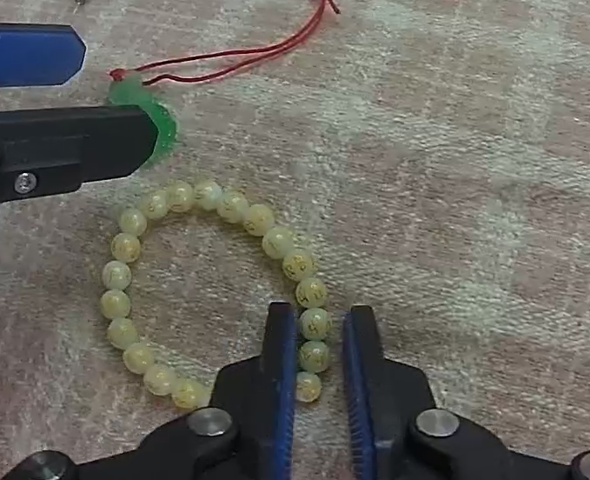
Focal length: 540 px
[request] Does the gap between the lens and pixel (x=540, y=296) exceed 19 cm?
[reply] no
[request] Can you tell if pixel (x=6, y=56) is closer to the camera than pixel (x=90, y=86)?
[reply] yes
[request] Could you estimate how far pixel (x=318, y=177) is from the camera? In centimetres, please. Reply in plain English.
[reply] Somewhere near 13.6 cm.
